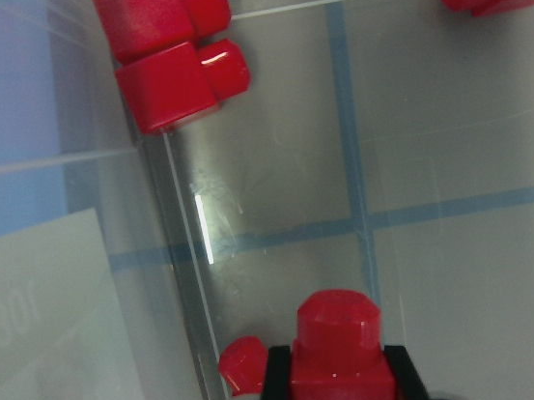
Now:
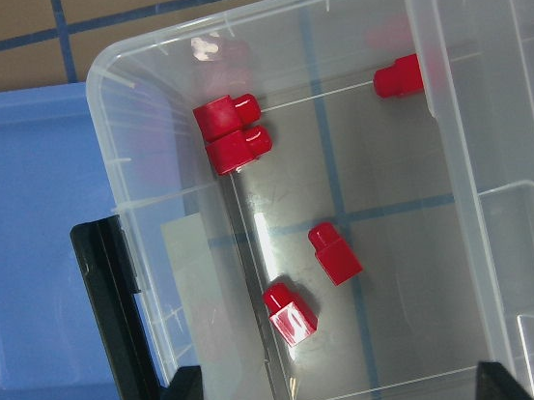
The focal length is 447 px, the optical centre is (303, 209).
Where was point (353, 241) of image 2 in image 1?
[379, 262]
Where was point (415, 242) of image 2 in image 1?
[478, 265]
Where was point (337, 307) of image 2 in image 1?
hidden
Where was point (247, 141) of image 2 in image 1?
[204, 65]
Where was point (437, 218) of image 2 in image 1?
[515, 228]
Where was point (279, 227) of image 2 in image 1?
[252, 235]
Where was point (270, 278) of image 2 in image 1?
[232, 328]
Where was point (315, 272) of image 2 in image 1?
hidden
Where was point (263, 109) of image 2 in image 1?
[234, 14]
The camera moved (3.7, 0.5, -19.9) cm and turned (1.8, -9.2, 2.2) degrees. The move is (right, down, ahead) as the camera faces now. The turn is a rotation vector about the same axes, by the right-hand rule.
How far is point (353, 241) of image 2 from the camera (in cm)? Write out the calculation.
Match in image 1: (379, 262)
Lens distortion: small
Without the rotation = (379, 262) rotated by (-1.8, 9.2, -2.2) degrees = (458, 274)
Disparity in x = 458 - 353 = 105 px
Pixels from centre = 458 - 303 = 155 px
Depth = (focal length · move right - pixels from centre · move ahead) / disparity = (447 · 3.7 - 155 · (-19.9)) / 105 = (1653.9 - (-3084.5)) / 105 = 4738.4 / 105 = 45.1 cm
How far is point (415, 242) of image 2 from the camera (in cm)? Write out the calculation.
Match in image 1: (478, 265)
Lens distortion: small
Without the rotation = (478, 265) rotated by (-1.8, 9.2, -2.2) degrees = (571, 276)
Disparity in x = 571 - 415 = 156 px
Pixels from centre = 571 - 303 = 268 px
Depth = (focal length · move right - pixels from centre · move ahead) / disparity = (447 · 3.7 - 268 · (-19.9)) / 156 = (1653.9 - (-5333.2)) / 156 = 6987.1 / 156 = 44.8 cm
